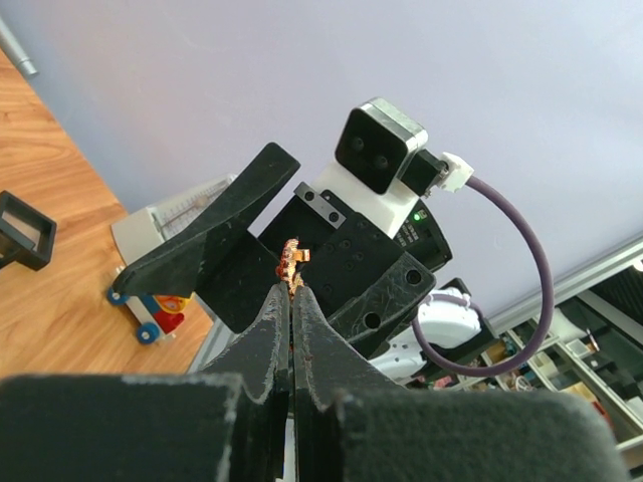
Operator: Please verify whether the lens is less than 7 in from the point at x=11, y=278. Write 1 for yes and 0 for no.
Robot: 0
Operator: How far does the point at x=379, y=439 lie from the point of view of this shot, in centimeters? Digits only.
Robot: 3.2
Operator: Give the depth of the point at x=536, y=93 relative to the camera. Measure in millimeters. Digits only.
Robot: 709
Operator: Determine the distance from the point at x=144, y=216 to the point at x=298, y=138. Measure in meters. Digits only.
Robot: 0.283
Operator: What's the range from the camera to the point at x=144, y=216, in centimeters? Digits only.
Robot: 62.9
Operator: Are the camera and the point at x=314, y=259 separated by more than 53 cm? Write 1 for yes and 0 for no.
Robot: 0
